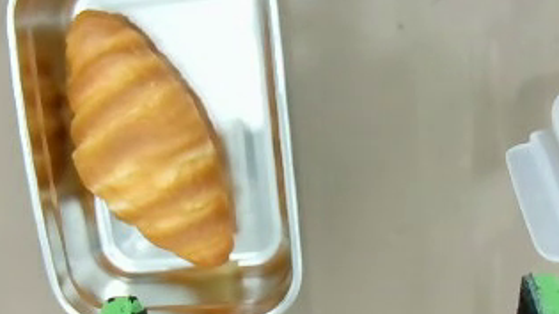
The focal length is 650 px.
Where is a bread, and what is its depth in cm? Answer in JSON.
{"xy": [149, 157], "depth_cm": 29.5}
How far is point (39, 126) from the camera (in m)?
0.293
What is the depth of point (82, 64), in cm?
29.6
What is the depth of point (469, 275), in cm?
35.7
